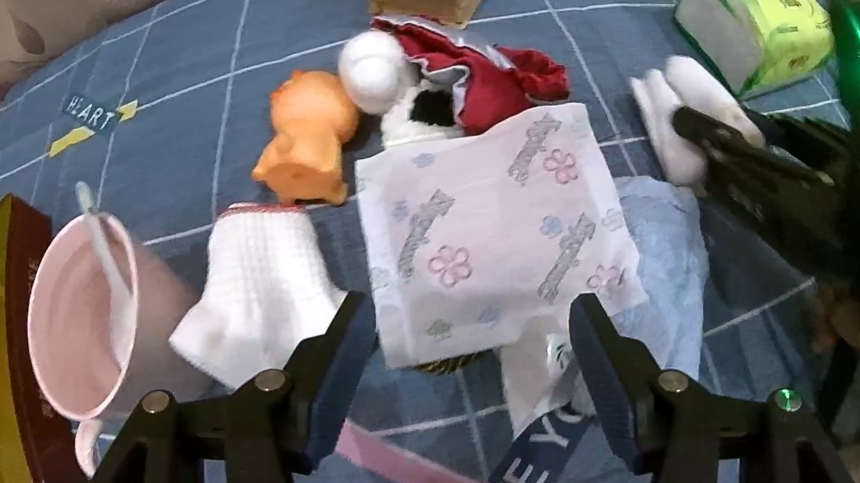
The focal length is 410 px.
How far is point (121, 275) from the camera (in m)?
0.144
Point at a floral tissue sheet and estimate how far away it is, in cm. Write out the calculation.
Location: (487, 232)
Endpoints: (369, 268), (618, 199)
Size in the image = √((618 - 369)² + (268 - 199)²) = 258 px
Physical size ≈ 9.8 cm
Depth = focal length · physical size / size in the image = 410 · 9.8 / 258 = 15.6 cm
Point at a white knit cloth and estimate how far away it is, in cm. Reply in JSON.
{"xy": [270, 295], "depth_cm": 15.9}
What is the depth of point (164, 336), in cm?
12.9
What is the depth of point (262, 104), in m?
0.255
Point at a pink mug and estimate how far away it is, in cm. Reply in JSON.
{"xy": [150, 365], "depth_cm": 11.9}
